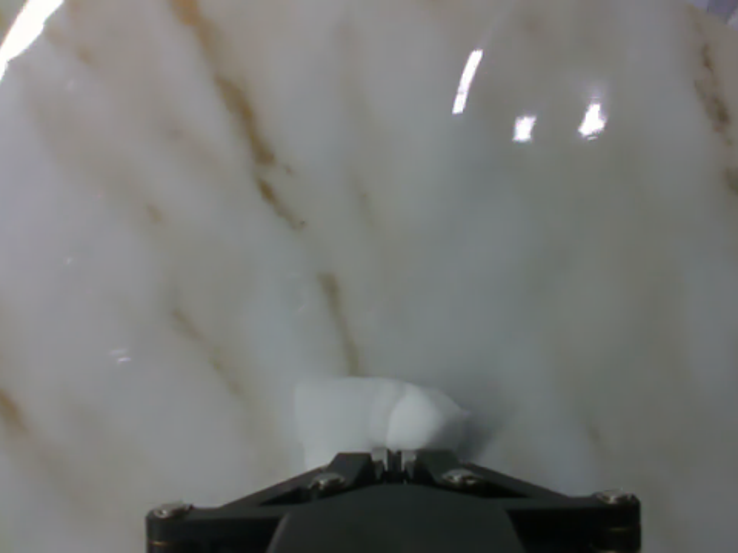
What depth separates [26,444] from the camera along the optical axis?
29.8cm

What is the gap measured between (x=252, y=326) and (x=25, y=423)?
0.342ft

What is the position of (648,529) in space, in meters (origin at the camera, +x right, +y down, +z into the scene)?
(0.108, 0.098, 0.266)

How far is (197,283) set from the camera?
28.7 cm

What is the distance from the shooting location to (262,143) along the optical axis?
0.928 ft

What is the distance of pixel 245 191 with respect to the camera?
0.932 feet

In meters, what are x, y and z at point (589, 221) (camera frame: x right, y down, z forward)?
(0.086, -0.021, 0.267)

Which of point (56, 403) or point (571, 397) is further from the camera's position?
point (56, 403)

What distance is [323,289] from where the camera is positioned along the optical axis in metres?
0.28

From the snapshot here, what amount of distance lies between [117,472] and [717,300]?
0.818 ft

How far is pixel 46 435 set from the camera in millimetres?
297

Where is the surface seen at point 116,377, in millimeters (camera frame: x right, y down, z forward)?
(-104, 41, 293)

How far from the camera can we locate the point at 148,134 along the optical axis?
11.37 inches

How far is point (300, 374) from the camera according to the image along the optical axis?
0.28 m

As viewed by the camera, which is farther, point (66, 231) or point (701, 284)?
point (66, 231)

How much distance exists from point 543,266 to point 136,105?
0.581 ft

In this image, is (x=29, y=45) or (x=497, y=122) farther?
(x=29, y=45)

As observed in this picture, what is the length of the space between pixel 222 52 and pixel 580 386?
19.5 cm

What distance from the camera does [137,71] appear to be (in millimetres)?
289

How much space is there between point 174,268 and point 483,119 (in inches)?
5.46

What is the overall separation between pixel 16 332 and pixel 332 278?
134 mm
